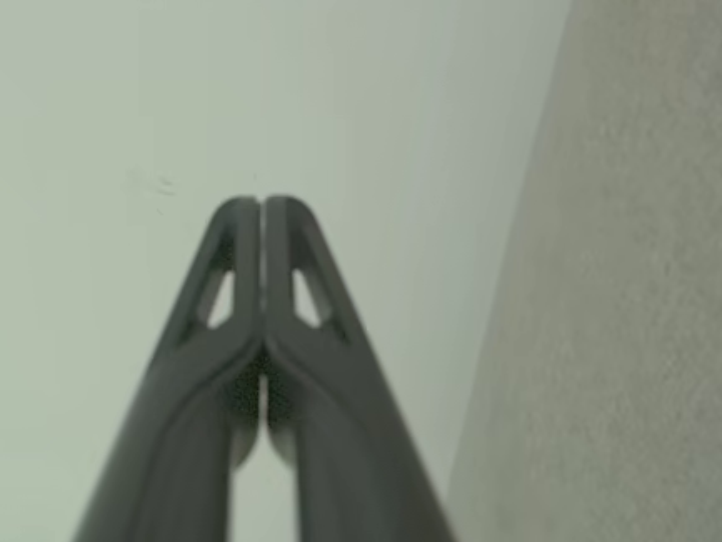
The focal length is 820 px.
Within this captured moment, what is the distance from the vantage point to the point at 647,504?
29.8 centimetres

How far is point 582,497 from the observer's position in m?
0.358

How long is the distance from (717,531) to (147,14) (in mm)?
503

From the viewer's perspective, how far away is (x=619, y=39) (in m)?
0.309

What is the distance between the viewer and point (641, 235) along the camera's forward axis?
29.5 centimetres

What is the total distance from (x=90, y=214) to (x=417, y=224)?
29.1cm

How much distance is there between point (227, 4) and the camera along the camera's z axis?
58.8 cm

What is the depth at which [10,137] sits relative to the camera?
64.5 cm

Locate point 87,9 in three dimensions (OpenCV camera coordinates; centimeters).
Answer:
(-20.7, -19.9, 58.3)

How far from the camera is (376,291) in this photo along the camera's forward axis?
78.7cm

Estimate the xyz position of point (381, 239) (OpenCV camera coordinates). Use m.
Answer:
(0.017, -0.030, 0.750)

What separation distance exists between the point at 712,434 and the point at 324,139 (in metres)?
0.465

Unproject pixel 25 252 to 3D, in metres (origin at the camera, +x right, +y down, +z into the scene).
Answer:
(-0.304, -0.016, 0.714)

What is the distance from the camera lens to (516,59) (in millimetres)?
635

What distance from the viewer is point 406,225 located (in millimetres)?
741
